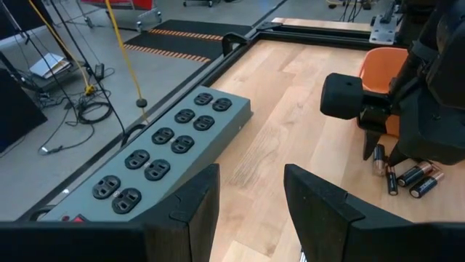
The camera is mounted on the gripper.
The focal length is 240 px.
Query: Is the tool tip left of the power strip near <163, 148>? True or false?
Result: False
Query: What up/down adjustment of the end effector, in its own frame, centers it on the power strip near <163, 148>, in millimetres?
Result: Down 78 mm
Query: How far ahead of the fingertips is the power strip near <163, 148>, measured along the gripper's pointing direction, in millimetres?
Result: 206 mm
